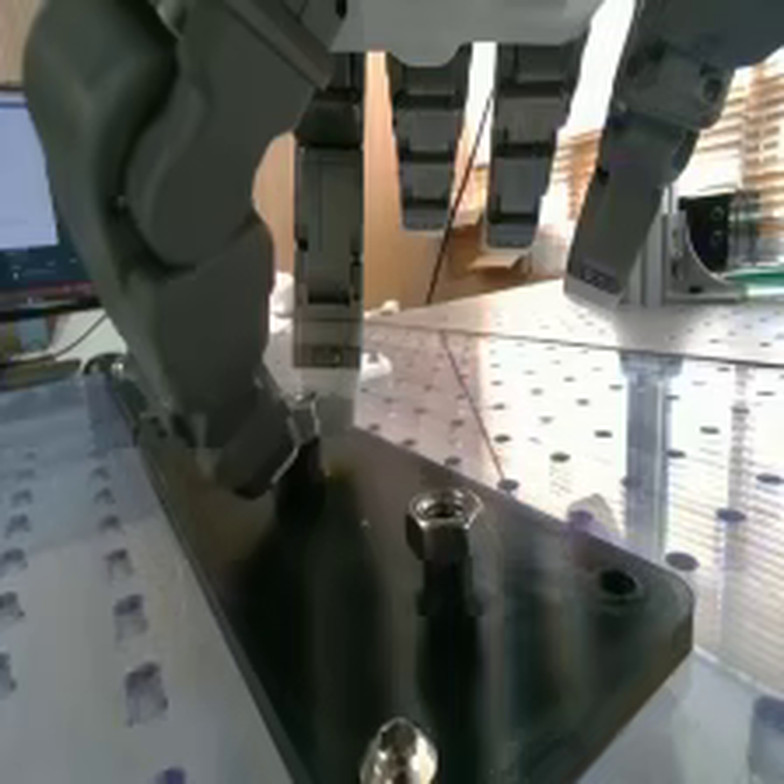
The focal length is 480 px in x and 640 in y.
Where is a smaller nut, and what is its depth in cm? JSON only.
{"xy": [446, 509], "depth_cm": 8.9}
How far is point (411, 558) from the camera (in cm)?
10.2
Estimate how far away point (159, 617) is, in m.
0.104
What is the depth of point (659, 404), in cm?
19.1
